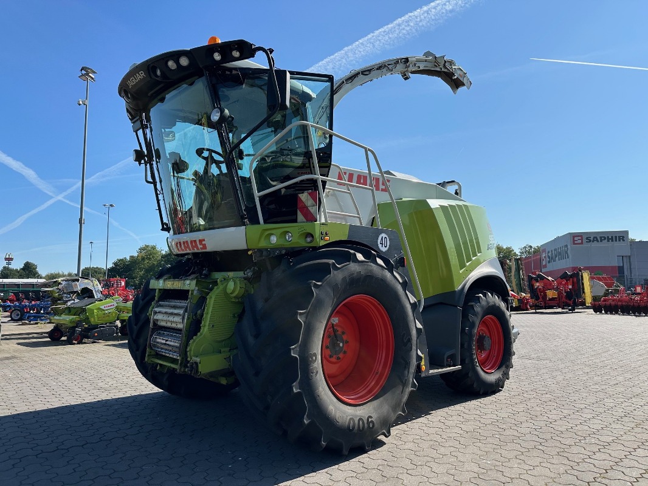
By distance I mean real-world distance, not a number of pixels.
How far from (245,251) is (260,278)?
59 centimetres

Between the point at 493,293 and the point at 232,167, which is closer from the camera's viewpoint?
the point at 232,167

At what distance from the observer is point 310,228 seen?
3.78m

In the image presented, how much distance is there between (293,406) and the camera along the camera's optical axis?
129 inches

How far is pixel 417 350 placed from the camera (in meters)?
4.38

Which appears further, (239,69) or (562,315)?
(562,315)

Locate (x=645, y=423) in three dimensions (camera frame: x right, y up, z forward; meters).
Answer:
(3.22, -1.81, 4.55)

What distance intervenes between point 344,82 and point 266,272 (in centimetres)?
499

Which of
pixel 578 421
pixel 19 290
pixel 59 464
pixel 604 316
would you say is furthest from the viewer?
pixel 19 290

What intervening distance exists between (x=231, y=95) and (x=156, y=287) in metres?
2.38

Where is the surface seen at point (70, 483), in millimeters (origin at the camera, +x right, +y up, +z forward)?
(-1783, -1693, 3199)

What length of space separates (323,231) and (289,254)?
0.45 meters

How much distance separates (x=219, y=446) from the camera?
392 cm

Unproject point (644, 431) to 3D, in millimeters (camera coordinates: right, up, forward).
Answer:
(3044, -1789, 4320)

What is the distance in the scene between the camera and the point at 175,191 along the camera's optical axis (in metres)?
4.86

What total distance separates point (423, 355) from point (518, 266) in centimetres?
2472

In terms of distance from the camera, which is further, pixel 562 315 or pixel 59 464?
pixel 562 315

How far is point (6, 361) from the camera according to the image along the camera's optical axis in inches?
389

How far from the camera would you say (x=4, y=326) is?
21203mm

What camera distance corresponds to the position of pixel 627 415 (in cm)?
480

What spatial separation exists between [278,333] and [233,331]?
39.2 inches

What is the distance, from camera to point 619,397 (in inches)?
220

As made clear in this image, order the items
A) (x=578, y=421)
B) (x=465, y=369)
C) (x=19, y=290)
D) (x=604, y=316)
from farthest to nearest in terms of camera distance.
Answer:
(x=19, y=290) → (x=604, y=316) → (x=465, y=369) → (x=578, y=421)
